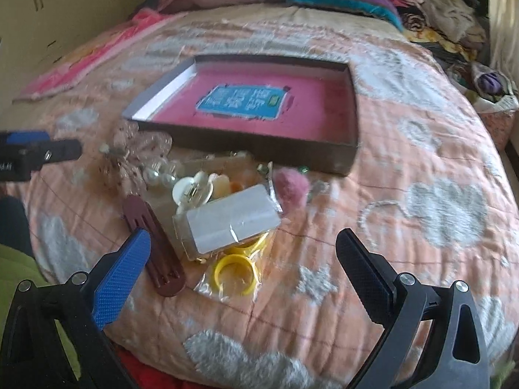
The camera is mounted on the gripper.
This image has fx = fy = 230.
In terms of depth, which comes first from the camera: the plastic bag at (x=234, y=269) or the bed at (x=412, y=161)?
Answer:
plastic bag
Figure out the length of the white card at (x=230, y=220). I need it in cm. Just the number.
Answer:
7.0
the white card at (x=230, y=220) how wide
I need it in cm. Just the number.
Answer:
3.9
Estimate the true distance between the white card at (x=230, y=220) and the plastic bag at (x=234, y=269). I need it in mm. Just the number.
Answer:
42
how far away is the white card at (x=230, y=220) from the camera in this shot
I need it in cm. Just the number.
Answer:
17.6
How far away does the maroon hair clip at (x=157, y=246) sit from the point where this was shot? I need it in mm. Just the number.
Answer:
194
